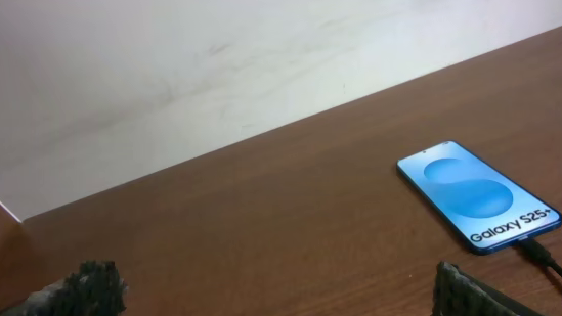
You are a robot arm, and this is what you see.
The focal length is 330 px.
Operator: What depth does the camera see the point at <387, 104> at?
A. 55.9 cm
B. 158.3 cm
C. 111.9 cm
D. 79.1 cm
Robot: A.
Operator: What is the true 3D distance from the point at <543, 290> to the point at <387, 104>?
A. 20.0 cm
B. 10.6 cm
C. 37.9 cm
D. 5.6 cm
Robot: C.
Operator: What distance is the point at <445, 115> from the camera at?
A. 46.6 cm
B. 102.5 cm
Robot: A.
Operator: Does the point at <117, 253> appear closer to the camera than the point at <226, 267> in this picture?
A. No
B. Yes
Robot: A.
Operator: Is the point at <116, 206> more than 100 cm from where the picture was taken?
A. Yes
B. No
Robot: B.
